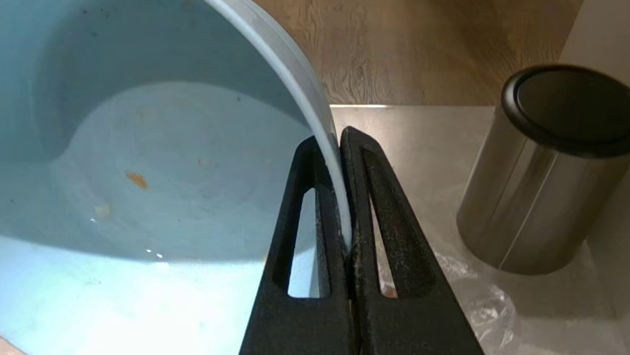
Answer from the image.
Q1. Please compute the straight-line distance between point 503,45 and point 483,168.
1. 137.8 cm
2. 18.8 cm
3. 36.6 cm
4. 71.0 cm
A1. 4. 71.0 cm

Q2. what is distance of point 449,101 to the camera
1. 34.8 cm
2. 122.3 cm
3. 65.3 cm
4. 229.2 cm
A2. 2. 122.3 cm

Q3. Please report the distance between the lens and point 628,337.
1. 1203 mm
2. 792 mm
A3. 2. 792 mm

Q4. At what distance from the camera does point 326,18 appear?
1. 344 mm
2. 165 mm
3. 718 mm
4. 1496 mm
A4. 4. 1496 mm

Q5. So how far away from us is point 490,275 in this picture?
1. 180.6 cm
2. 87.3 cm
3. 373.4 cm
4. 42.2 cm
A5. 2. 87.3 cm

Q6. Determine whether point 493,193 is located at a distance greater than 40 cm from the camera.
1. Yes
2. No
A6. 1. Yes

